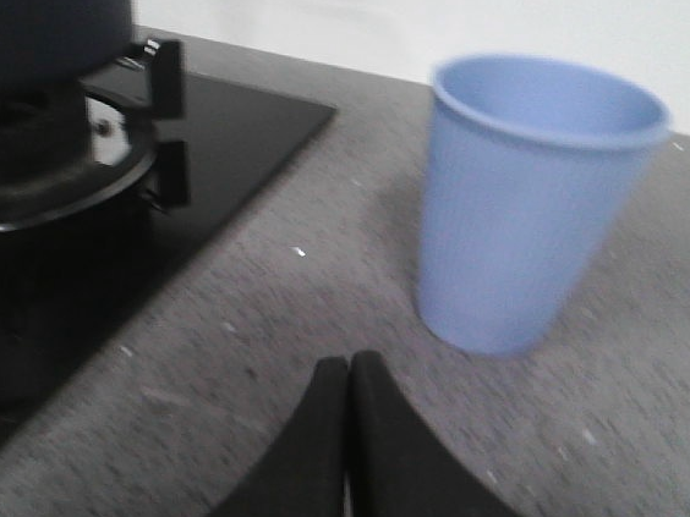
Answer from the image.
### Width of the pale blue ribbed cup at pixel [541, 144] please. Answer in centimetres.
6.5 cm

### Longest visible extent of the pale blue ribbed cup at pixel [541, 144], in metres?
0.116 m

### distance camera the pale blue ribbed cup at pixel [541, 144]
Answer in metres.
0.178 m

